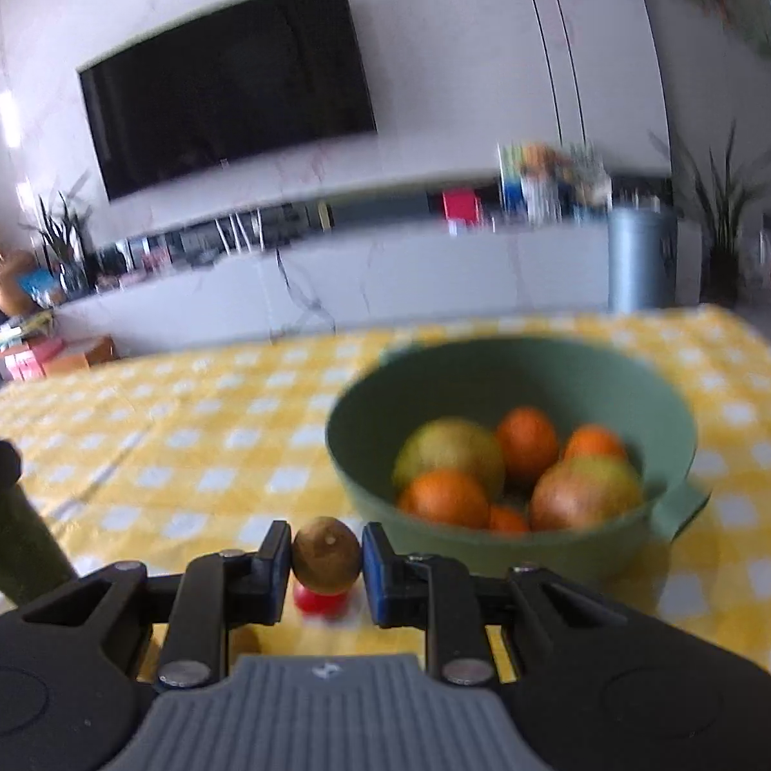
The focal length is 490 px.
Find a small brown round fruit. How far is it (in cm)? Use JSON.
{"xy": [326, 550], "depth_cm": 12.9}
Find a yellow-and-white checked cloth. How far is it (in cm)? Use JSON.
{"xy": [165, 460], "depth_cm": 41.1}
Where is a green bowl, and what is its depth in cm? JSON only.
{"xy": [469, 378], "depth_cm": 31.6}
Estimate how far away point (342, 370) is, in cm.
49.4
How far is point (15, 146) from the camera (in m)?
1.85
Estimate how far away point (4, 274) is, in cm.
197.2
